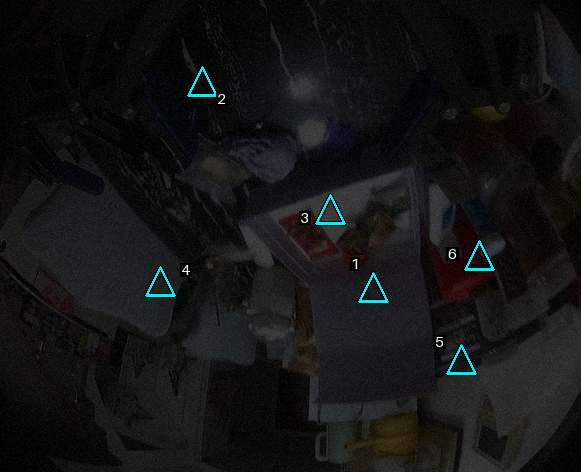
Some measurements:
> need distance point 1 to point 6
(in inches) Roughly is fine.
around 8 in
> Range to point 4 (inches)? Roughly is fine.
around 19 in
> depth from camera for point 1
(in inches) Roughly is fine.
around 15 in
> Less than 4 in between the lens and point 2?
no
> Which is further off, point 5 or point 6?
point 5
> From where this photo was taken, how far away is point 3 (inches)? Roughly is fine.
around 14 in
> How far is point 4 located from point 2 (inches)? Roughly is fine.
around 19 in
